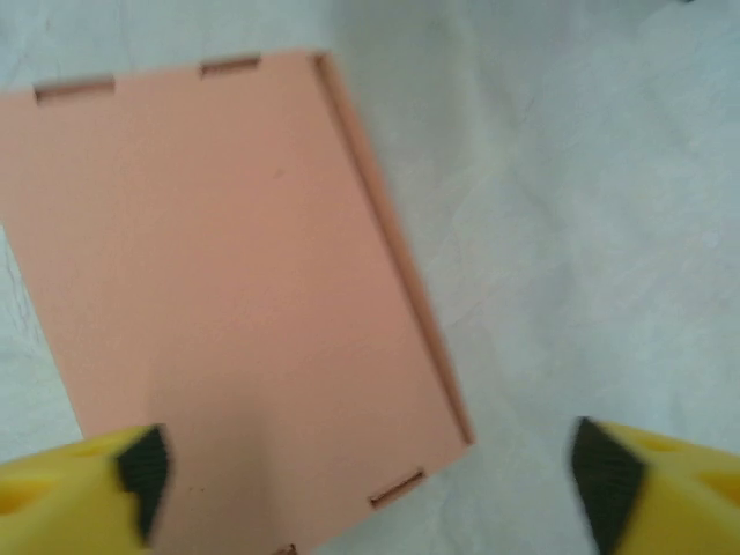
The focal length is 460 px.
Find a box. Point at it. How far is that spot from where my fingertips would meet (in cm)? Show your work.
Where the fingertips would meet: pixel (372, 450), depth ≈ 9.3 cm
Box: pixel (201, 224), depth ≈ 13.3 cm
Ahead = object depth - fingertip depth = 13.3 - 9.3 = 4.0 cm
Right of the fingertips ≈ -4.9 cm
Down from the fingertips ≈ -5.1 cm
Distance = √(ahead² + right² + down²) = √(4.0² + (-4.9)² + (-5.1)²) = 8.1 cm
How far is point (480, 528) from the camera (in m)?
0.196
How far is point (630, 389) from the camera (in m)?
0.241
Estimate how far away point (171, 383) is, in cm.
12.4
